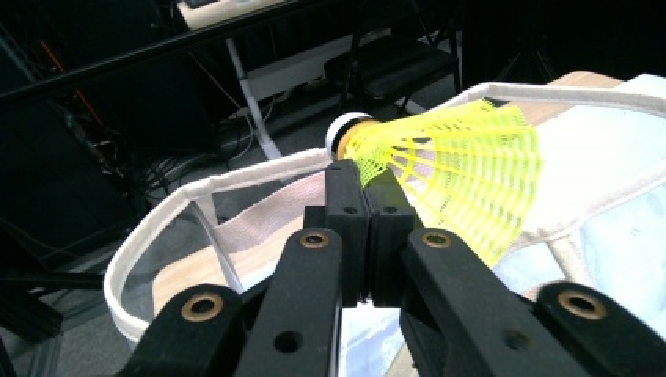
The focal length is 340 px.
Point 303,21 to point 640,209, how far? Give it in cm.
167.5
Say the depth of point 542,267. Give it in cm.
33.4
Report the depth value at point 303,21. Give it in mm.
1713
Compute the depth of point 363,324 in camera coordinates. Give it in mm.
320
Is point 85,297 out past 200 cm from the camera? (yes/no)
no
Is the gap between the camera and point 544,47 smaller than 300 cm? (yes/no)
yes
